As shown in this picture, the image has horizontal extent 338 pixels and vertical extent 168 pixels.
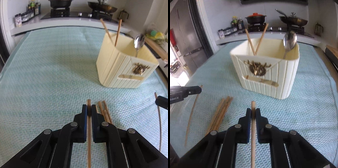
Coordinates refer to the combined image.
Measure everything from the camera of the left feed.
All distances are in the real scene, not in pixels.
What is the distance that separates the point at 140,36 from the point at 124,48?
77 mm

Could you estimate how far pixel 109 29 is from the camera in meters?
0.580

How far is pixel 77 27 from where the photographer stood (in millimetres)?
508

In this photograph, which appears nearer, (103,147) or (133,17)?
(103,147)

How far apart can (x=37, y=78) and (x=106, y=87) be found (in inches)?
8.45

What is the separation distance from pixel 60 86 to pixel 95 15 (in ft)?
2.745

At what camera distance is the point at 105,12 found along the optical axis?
62.8 centimetres

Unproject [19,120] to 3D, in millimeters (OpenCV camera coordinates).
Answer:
(-167, 92, 162)

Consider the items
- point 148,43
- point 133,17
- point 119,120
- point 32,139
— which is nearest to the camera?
point 32,139

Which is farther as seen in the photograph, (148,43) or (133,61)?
(148,43)

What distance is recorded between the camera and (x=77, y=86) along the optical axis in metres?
0.245

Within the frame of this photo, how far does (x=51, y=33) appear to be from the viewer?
0.431 meters

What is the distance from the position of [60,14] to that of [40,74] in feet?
2.226

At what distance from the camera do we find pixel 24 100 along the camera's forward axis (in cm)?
19.4

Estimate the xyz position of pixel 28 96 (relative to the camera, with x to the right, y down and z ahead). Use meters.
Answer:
(-0.156, 0.033, 0.204)

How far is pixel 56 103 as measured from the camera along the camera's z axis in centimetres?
20.7

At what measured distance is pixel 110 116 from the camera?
0.202 meters
